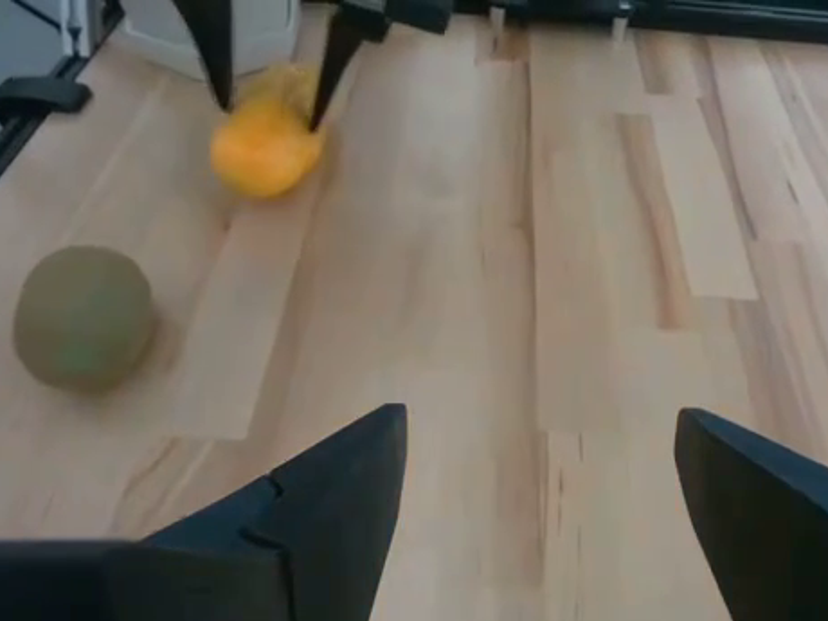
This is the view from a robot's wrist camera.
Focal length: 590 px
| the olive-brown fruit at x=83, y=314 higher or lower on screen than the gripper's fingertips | Higher. |
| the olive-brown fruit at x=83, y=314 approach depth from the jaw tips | 14.9 cm. |
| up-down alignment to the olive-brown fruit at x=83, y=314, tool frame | Down: 3.0 cm. |
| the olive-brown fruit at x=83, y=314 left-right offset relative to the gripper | Left: 19.7 cm. |
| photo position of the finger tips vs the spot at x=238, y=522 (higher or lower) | Higher. |
